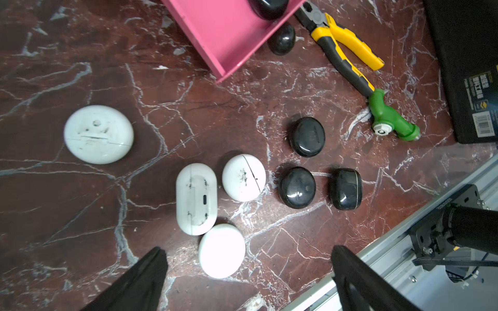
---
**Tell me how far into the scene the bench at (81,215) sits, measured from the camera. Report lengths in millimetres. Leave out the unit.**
160

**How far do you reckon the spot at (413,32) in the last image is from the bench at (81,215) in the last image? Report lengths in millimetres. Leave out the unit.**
563

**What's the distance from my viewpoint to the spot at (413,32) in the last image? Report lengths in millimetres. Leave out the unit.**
328

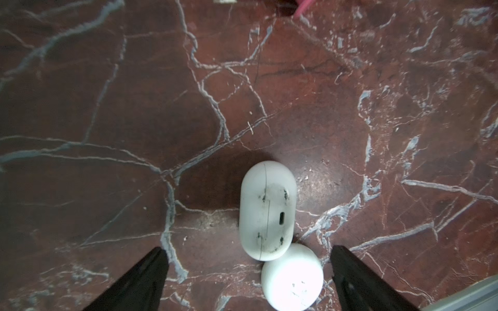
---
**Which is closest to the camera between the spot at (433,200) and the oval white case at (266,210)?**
oval white case at (266,210)

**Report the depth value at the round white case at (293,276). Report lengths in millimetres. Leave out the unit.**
128

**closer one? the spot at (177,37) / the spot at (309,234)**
spot at (177,37)

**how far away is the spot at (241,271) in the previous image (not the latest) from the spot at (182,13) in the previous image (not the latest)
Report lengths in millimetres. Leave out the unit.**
240

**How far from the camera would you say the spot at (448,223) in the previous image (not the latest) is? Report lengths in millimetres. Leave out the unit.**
298

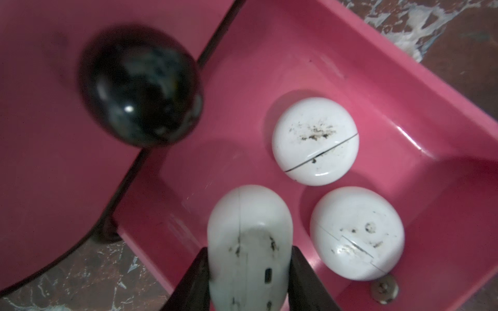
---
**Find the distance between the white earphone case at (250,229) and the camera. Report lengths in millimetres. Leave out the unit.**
71

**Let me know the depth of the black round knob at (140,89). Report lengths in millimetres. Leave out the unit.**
40

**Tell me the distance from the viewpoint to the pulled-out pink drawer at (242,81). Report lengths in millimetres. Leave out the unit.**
127

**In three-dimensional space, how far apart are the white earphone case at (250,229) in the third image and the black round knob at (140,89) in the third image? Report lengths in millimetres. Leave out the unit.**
58

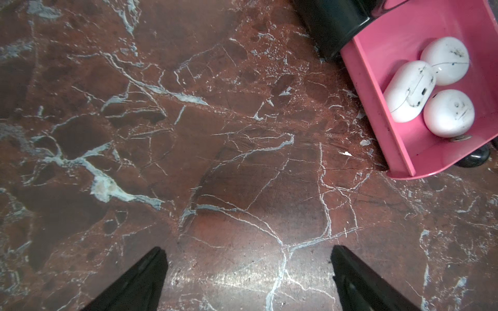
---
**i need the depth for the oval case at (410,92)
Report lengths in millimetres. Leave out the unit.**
174

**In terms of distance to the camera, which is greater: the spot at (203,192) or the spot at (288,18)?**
spot at (288,18)

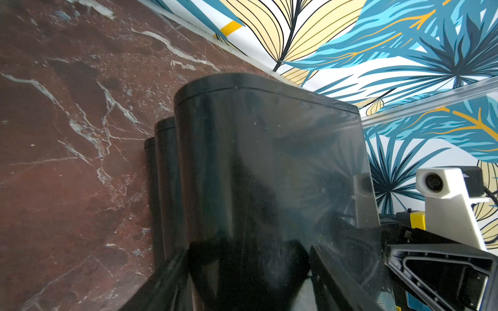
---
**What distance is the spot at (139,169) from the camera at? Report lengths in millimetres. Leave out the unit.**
213

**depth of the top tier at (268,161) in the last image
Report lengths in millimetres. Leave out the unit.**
92

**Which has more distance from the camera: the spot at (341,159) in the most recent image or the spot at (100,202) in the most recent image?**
spot at (100,202) in the most recent image

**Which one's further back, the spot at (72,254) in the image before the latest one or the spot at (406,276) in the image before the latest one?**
spot at (406,276) in the image before the latest one

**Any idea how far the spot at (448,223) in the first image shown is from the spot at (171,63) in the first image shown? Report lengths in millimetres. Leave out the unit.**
486

